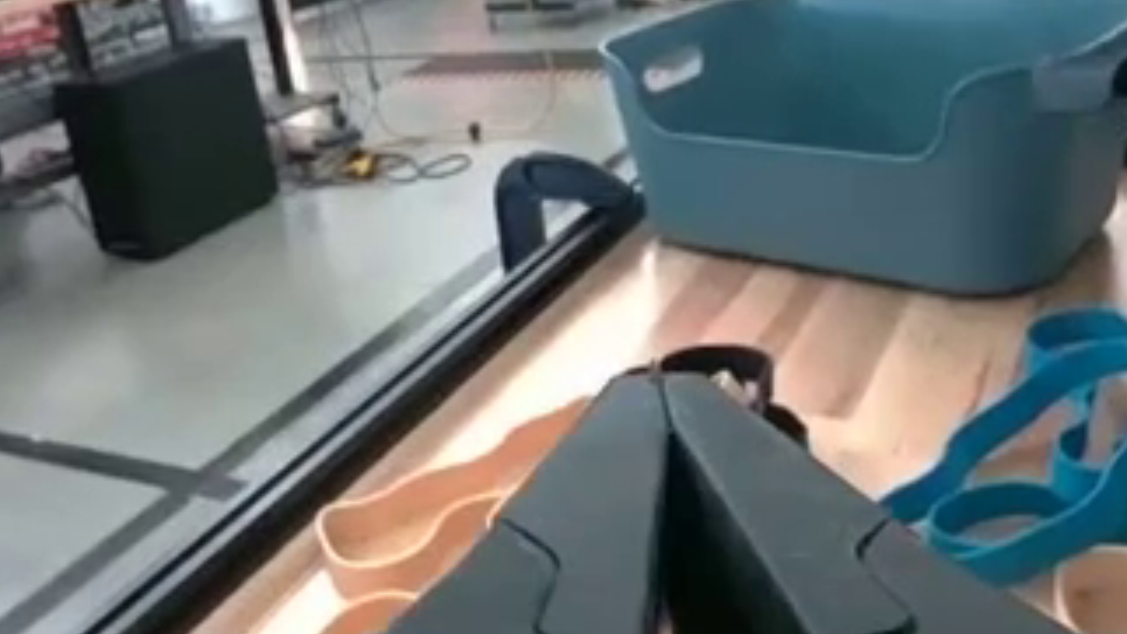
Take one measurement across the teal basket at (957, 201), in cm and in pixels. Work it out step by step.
Actual span ~ 25.4 cm
Opposite edges: (628, 141), (1125, 141)
Span in the image = 1125 - 628 = 497 px
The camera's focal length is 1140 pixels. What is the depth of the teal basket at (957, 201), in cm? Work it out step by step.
Depth = focal length * actual span / span in the image = 1140 * 25.4 / 497 = 58.3 cm
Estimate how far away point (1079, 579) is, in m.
0.347
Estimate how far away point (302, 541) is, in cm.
43.0
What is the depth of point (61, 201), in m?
4.284
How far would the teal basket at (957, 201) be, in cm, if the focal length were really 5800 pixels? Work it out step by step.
Depth = focal length * actual span / span in the image = 5800 * 25.4 / 497 = 296.4 cm
